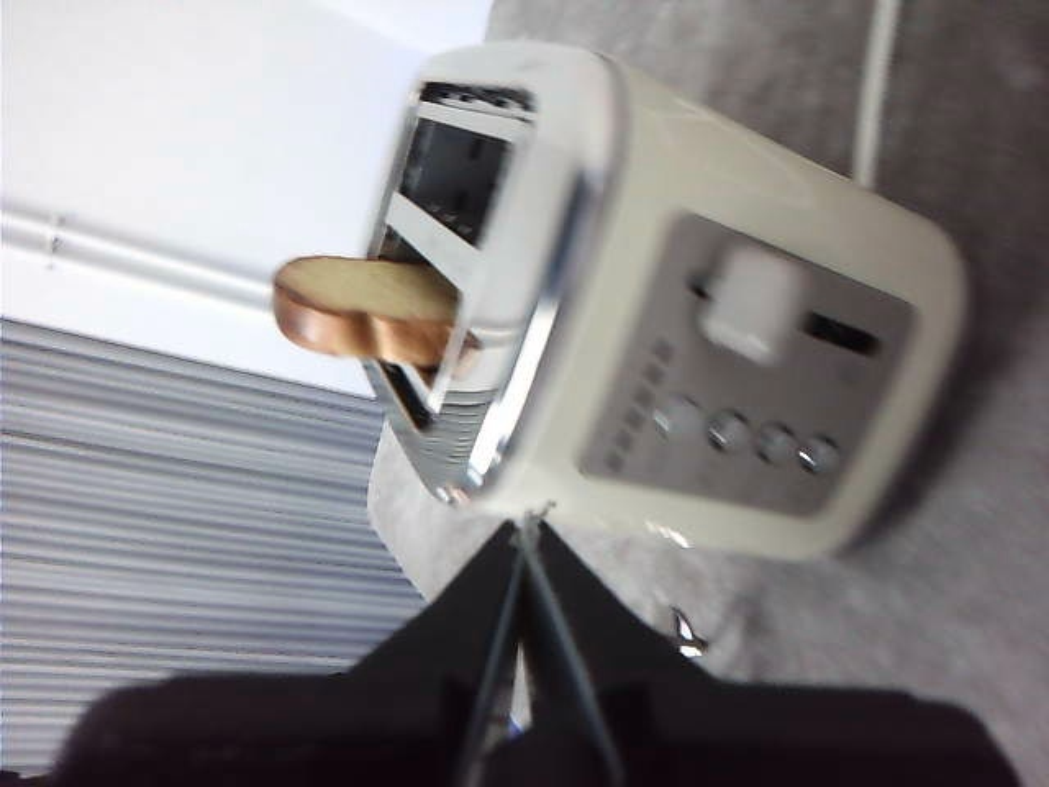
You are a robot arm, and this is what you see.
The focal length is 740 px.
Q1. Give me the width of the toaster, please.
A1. I'd put it at 13.6 centimeters.

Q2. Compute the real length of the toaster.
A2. I'd say 26.9 centimeters.

